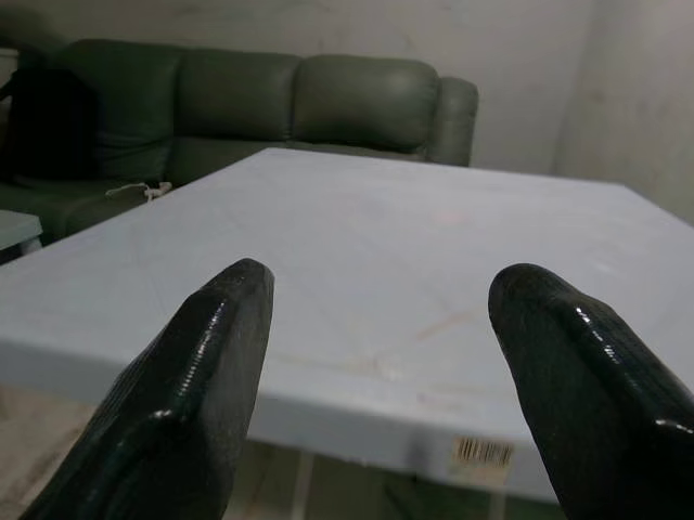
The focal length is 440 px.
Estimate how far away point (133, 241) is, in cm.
43.2
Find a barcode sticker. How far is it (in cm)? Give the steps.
Pixel: (480, 460)
Endpoints: (478, 484), (483, 440)
Size in the image = sqrt((483 - 478)^2 + (484 - 440)^2) = 44 px
Physical size: about 2.4 cm
Distance = focal length * physical size / size in the image = 440 * 2.4 / 44 = 24.0 cm
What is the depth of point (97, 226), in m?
0.460
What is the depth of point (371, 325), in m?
0.320
